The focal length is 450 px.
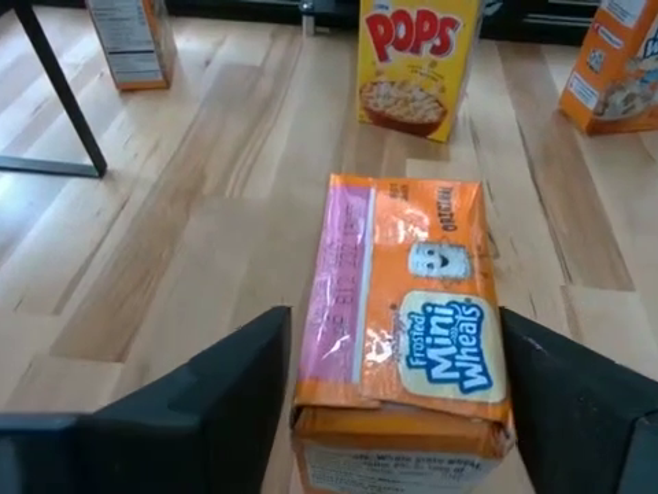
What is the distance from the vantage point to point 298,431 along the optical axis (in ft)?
0.263

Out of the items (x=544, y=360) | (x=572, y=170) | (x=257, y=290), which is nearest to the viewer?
(x=544, y=360)

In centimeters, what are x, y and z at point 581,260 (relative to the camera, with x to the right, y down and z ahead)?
(15.2, 0.8, 25.7)

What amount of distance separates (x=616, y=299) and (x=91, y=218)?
31.3 cm

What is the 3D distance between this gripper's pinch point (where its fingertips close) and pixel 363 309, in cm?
2.1

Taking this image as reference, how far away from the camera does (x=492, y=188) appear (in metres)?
0.298

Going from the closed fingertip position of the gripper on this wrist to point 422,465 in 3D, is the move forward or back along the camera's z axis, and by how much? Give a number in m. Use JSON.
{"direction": "back", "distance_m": 0.025}

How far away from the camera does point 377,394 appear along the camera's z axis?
8.0 centimetres

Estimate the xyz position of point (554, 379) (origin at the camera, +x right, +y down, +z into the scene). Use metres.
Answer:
(0.038, 0.023, 0.073)

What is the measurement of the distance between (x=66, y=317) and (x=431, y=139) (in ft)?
0.859

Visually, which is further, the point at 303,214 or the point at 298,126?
the point at 298,126

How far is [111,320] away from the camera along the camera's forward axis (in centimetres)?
23.3

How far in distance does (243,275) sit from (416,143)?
0.167m

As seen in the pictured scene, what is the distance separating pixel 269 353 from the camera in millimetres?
86

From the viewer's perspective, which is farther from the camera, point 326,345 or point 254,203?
point 254,203

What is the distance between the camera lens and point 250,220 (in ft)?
0.916

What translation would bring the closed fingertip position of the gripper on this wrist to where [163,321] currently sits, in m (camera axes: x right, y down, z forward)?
(-0.101, 0.018, 0.124)

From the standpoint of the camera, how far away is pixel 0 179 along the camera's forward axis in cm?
30.5

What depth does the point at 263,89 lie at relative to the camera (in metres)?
0.378

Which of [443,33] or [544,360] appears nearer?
[544,360]

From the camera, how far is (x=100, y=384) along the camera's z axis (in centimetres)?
21.1

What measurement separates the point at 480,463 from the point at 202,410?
52mm

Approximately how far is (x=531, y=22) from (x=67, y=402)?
19.28 inches

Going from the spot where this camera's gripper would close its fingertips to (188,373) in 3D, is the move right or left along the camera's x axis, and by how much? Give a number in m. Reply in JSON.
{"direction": "left", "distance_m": 0.039}

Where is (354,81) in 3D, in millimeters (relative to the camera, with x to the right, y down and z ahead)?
(23, -144, 388)

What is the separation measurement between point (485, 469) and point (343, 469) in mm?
28

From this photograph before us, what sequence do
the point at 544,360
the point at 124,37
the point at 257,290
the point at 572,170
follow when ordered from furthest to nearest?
the point at 124,37, the point at 572,170, the point at 257,290, the point at 544,360
